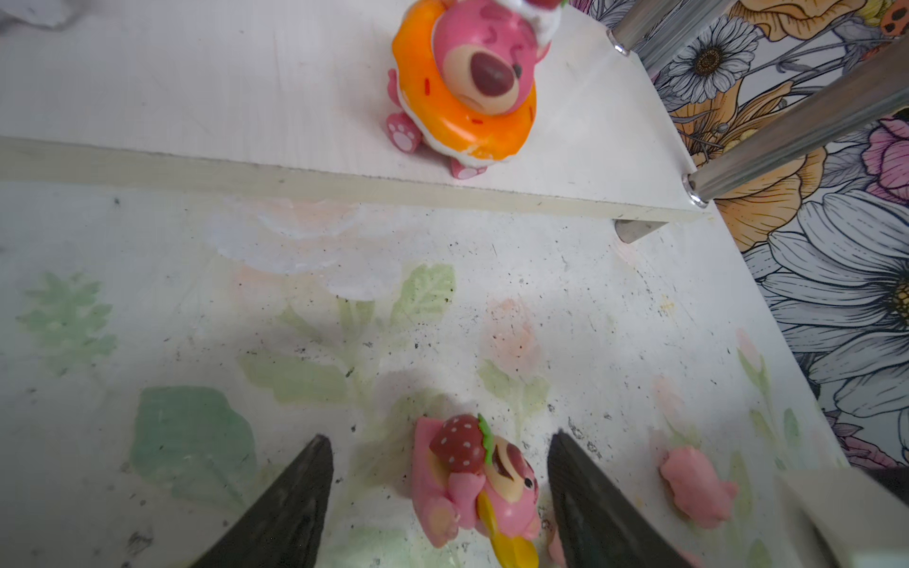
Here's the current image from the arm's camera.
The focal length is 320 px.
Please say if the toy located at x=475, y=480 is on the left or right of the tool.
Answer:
right
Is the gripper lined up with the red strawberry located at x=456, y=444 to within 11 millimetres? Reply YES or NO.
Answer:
NO
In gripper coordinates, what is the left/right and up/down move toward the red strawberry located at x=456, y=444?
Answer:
right: 6 millimetres / down: 23 millimetres
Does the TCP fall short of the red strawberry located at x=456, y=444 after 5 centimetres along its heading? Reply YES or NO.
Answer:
NO
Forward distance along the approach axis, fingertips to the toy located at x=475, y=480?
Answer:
approx. 13 millimetres
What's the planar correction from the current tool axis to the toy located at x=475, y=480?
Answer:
right: 13 millimetres / down: 32 millimetres
